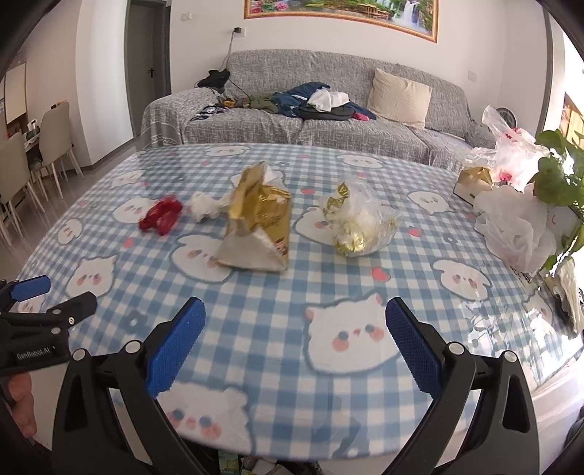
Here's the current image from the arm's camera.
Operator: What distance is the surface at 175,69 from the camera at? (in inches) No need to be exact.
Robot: roughly 54 in
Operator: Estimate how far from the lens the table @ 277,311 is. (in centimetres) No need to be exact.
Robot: roughly 21 cm
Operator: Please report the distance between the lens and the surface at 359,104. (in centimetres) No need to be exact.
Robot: roughly 131 cm
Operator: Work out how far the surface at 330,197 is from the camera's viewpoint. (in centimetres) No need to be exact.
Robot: roughly 25 cm
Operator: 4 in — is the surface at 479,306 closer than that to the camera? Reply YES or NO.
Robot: NO
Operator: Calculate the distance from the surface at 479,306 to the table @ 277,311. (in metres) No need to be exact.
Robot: roughly 0.26 m
